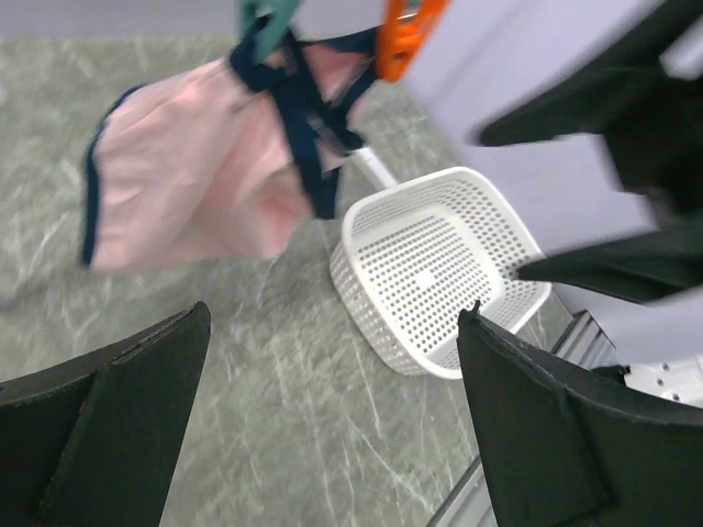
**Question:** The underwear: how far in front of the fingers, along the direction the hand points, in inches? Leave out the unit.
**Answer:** 3.5

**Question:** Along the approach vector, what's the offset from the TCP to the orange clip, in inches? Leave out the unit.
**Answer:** 5.6

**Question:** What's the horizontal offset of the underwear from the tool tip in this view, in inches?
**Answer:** left: 3.5

